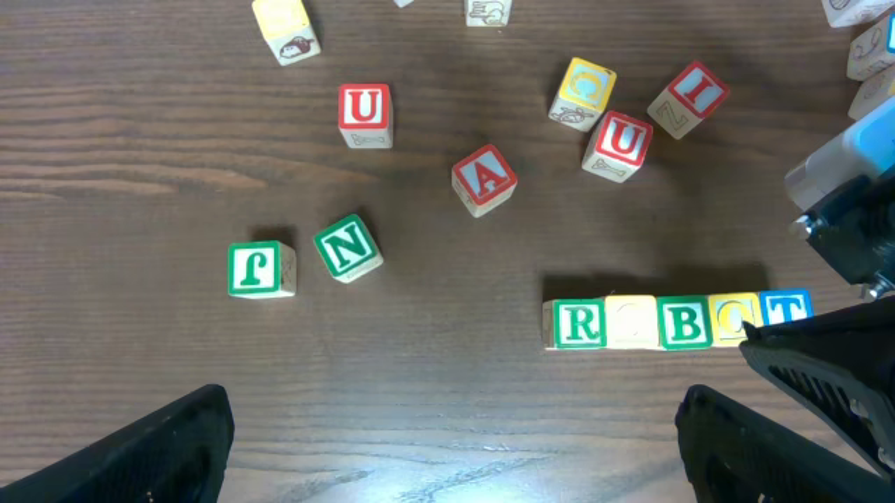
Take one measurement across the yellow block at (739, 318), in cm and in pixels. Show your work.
Real span ≈ 3.0 cm
Opposite edges: (711, 321), (761, 316)
Apparent span = √((761 - 711)² + (321 - 316)²) = 50 px
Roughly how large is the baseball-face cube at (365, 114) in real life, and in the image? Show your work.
Real span ≈ 3.8 cm
Opposite edges: (365, 84), (365, 147)
Apparent span = 147 - 84 = 63 px
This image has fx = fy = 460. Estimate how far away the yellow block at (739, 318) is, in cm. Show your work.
Depth = focal length · real span / apparent span = 460 · 3.0 / 50 = 27.6 cm
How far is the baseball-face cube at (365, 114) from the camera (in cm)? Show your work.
Depth = focal length · real span / apparent span = 460 · 3.8 / 63 = 27.7 cm
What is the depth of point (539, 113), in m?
0.31
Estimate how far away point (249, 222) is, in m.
0.29
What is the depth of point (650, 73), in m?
0.32
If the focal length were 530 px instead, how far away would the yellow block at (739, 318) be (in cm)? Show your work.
Depth = focal length · real span / apparent span = 530 · 3.0 / 50 = 31.8 cm
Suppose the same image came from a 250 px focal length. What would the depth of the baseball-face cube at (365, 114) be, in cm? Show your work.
Depth = focal length · real span / apparent span = 250 · 3.8 / 63 = 15.1 cm
